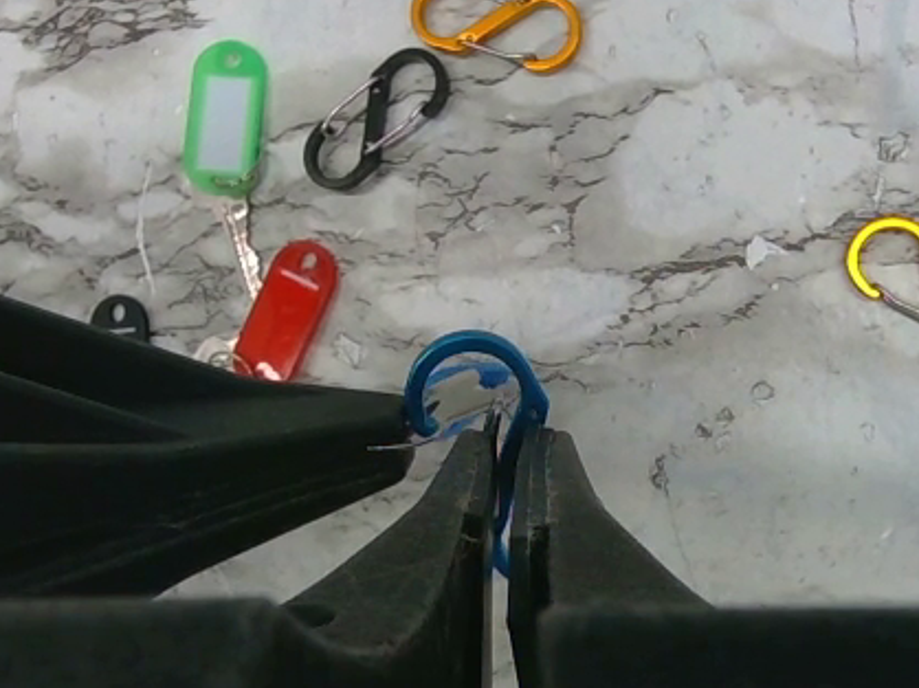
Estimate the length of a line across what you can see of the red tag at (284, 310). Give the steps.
Physical size ≈ 2.2 cm
Edge pixels: (256, 297), (320, 327)
Apparent size = √((320 − 256)² + (327 − 297)²) = 71 px
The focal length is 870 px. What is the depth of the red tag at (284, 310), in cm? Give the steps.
Depth = focal length × physical size ÷ apparent size = 870 × 2.2 ÷ 71 = 27.0 cm
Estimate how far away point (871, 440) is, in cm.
22.5
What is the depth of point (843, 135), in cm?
22.7
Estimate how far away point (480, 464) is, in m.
0.122
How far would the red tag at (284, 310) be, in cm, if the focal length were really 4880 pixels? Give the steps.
Depth = focal length × physical size ÷ apparent size = 4880 × 2.2 ÷ 71 = 151.2 cm
